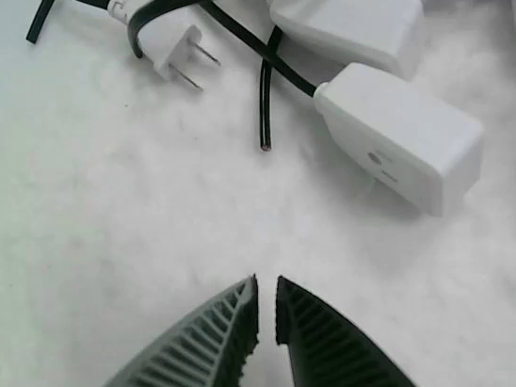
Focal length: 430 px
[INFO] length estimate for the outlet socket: 0.05 m
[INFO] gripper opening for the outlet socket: 0.03 m
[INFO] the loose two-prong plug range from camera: 0.16 m
